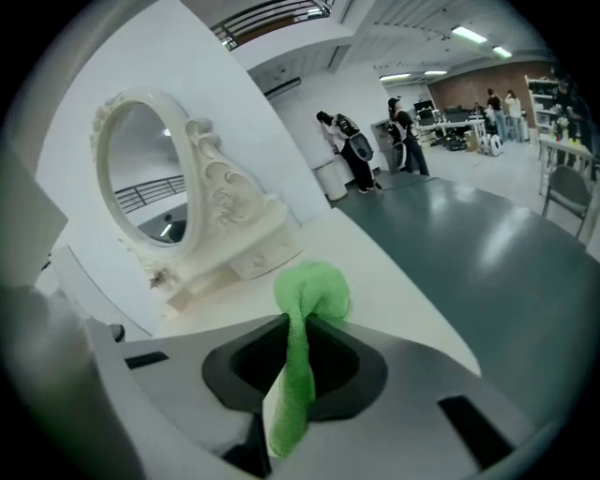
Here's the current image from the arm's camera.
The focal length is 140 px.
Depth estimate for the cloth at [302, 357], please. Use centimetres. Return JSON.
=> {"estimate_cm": 9.1}
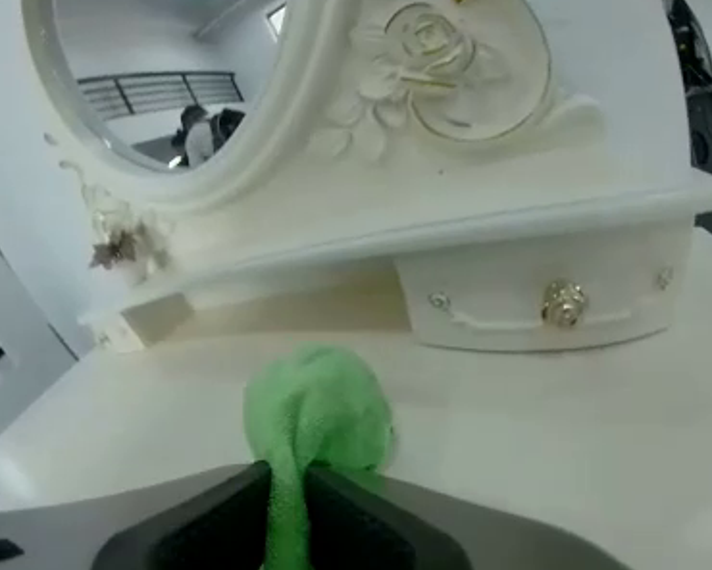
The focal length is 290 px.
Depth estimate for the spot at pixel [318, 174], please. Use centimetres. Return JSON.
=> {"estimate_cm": 27.2}
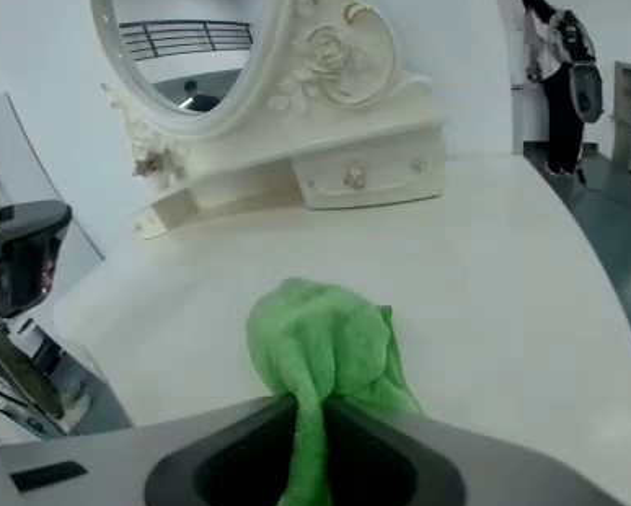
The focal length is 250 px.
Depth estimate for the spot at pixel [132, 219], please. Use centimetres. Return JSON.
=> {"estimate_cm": 53.4}
